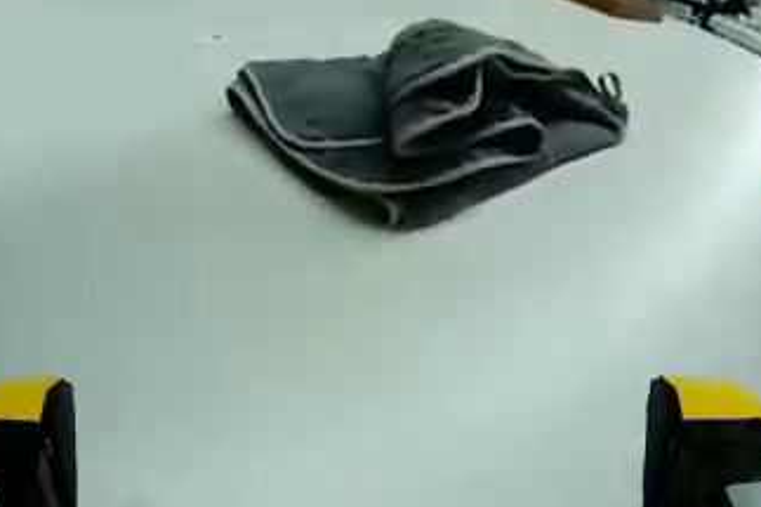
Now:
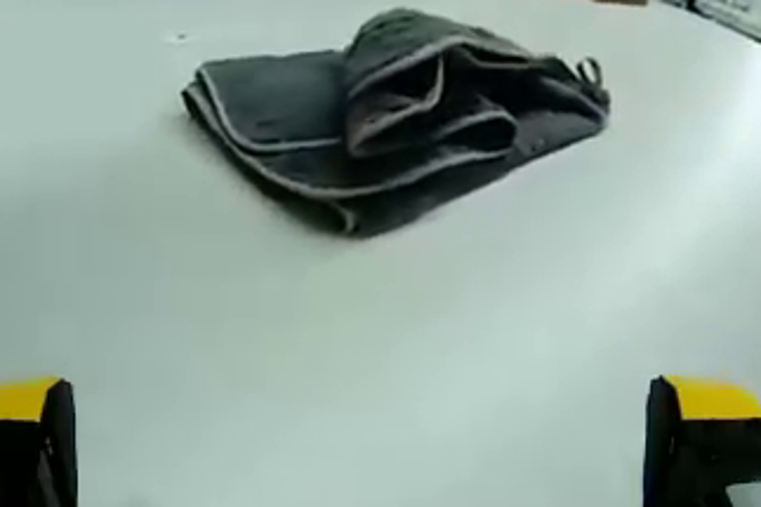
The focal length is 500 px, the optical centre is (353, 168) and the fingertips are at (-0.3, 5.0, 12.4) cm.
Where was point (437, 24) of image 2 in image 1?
[472, 35]
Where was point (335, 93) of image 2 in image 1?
[376, 96]
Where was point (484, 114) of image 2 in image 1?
[514, 121]
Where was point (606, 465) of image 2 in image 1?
[608, 467]
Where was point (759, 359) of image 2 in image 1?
out of view
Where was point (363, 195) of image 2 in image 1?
[406, 191]
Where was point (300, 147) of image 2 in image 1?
[345, 145]
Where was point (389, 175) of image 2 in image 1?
[430, 174]
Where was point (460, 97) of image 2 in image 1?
[493, 105]
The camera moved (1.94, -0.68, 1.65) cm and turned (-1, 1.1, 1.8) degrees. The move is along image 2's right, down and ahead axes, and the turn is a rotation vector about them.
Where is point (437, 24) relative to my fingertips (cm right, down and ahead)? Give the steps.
Same point in image 1: (472, 35)
Lens distortion: too large to triangulate
Depth by eye ≈ 31.5 cm
Right of the camera ≈ 5.4 cm
Down from the camera ≈ -9.4 cm
From the fingertips = (right, down, depth) - fingertips = (5.4, -9.4, 31.5) - (-0.3, 5.0, 12.4) = (5.7, -14.4, 19.1) cm
Is that point where the fingertips would close? no
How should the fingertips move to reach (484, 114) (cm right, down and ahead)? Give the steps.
Same point in image 1: (514, 121)
Lens distortion: too large to triangulate
Depth by eye ≈ 31.0 cm
Right of the camera ≈ 8.3 cm
Down from the camera ≈ -3.4 cm
From the fingertips = (right, down, depth) - fingertips = (8.3, -3.4, 31.0) - (-0.3, 5.0, 12.4) = (8.6, -8.4, 18.6) cm
Is that point where the fingertips would close? no
